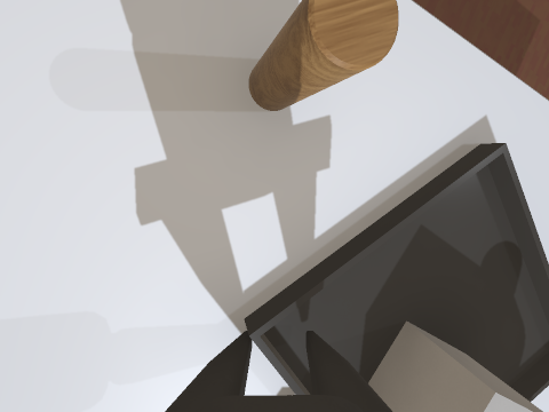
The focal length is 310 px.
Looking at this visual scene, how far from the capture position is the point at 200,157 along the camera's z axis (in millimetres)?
138

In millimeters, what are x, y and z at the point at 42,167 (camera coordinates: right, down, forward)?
(-90, -15, 124)

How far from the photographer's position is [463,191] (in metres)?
0.173

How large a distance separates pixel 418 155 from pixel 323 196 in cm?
5.8

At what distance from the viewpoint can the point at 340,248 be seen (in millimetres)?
162

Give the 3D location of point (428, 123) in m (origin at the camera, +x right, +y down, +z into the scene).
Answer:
(0.082, -0.044, 0.163)

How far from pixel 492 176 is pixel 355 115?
9.4 cm

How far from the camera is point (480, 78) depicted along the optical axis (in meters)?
0.166

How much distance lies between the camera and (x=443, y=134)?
0.167 m

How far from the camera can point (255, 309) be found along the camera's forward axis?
15.7cm

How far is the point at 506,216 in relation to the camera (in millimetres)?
184

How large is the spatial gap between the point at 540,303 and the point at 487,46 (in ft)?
3.516

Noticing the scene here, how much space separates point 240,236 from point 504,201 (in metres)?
0.156

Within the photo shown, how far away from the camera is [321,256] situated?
0.528 feet
